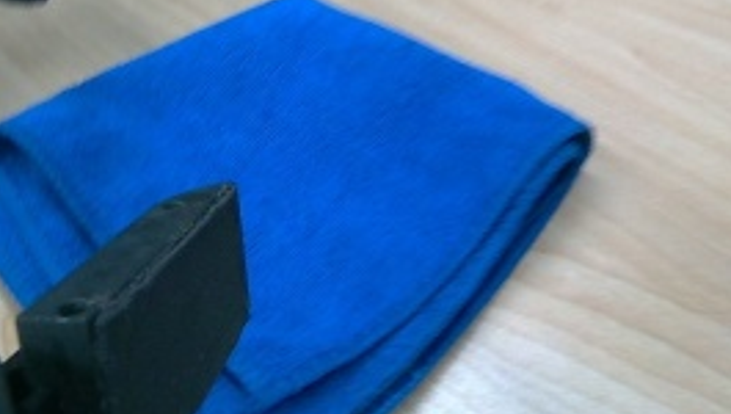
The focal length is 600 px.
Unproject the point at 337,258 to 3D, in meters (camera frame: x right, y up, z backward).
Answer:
(-0.007, -0.015, -0.180)

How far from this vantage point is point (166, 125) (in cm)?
21.5

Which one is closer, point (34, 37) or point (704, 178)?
point (704, 178)

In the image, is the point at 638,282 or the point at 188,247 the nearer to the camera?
the point at 188,247

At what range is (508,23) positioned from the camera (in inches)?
10.22

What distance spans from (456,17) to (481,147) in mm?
112

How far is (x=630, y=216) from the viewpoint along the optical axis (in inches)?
7.34

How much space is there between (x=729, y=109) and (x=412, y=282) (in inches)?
5.56

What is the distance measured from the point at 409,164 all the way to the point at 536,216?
0.043m

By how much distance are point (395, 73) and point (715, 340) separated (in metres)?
0.129

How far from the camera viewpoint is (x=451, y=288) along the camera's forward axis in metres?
0.167

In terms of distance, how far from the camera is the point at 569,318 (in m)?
0.170

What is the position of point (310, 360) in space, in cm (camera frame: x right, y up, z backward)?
(-1.3, -3.8, -15.6)

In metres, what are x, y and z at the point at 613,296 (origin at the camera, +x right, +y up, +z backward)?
(0.074, -0.027, -0.171)

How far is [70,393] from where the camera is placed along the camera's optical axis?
0.066 meters

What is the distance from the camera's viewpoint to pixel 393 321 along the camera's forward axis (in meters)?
0.163

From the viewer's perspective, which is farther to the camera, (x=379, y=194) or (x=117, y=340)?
(x=379, y=194)

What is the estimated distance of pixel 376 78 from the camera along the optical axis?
8.09 inches

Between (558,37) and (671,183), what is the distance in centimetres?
9.0

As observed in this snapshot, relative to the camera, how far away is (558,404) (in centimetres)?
15.6

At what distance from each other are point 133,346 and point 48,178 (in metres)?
0.153

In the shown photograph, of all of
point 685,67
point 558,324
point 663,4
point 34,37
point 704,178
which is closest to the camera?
point 558,324

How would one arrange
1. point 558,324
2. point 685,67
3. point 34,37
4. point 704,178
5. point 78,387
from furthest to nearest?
point 34,37
point 685,67
point 704,178
point 558,324
point 78,387
